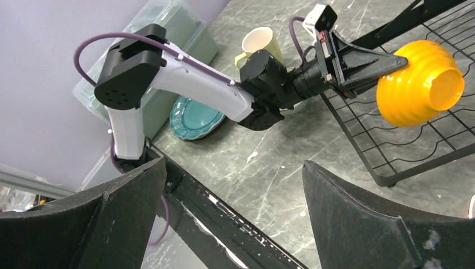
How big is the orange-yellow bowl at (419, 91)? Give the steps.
Actual span ≈ 10.3 cm
Opposite edges: (396, 51), (435, 116)
Span in pixels = √((435 − 396)² + (116 − 51)²) = 76 px
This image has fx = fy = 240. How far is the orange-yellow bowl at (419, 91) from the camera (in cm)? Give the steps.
Depth = focal length × actual span / span in pixels = 240 × 10.3 / 76 = 32.5 cm
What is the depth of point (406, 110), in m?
0.328
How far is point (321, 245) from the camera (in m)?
0.112
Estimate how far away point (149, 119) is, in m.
0.728
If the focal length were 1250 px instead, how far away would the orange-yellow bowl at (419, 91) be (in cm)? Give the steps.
Depth = focal length × actual span / span in pixels = 1250 × 10.3 / 76 = 169.4 cm
